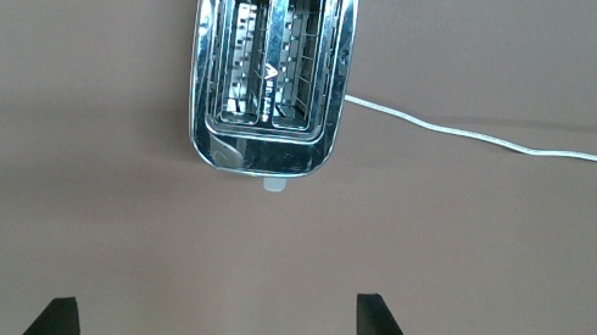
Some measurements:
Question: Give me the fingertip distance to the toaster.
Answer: 32.5 cm

